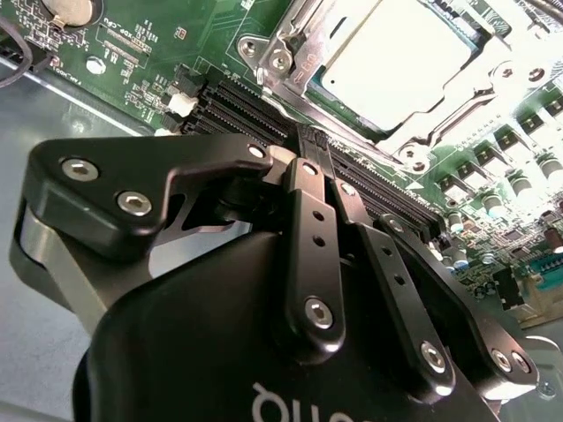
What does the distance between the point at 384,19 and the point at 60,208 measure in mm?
115

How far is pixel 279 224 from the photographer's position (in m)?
0.11

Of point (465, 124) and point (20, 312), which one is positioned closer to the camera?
point (20, 312)

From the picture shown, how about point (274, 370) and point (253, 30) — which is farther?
point (253, 30)

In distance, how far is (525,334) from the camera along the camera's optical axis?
0.669ft

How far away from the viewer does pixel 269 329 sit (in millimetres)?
69

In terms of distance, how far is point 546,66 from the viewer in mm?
129

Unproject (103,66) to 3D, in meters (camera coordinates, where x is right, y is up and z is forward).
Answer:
(-0.079, 0.064, 0.153)

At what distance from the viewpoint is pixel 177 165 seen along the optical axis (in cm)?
9.1

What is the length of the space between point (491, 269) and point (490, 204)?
0.215 feet

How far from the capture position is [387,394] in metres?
0.07

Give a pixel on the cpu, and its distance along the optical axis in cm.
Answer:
(396, 61), 12.8 cm

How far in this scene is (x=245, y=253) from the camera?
0.08 m

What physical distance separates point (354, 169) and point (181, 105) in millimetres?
84

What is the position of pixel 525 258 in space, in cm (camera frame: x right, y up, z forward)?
(14.4, -2.8, 20.6)

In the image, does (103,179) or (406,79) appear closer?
(103,179)

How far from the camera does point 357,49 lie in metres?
0.13

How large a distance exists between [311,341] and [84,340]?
0.09m
